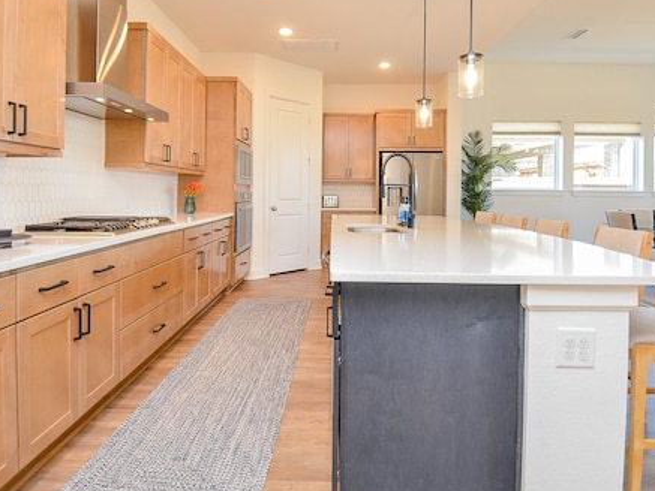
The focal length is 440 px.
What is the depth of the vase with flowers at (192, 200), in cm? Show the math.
Edges: (195, 181), (186, 215)
True span ≈ 35.1 cm
Span in pixels = √((195 - 186)² + (215 - 181)²) = 35 px
Depth = focal length · true span / span in pixels = 440 · 35.1 / 35 = 441.3 cm
